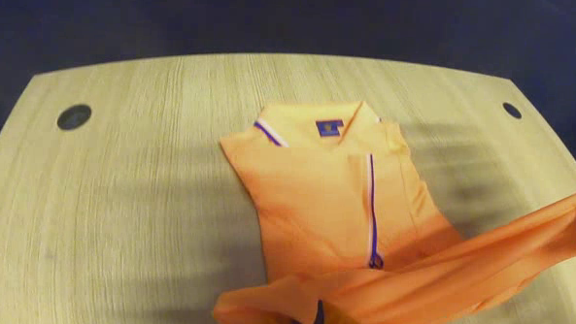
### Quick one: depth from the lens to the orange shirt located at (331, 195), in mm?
351 millimetres

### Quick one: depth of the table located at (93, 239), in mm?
281 millimetres

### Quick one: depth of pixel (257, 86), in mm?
491 millimetres

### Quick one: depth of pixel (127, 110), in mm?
418 millimetres

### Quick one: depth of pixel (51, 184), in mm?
312 millimetres

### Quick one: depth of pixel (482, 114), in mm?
525 millimetres

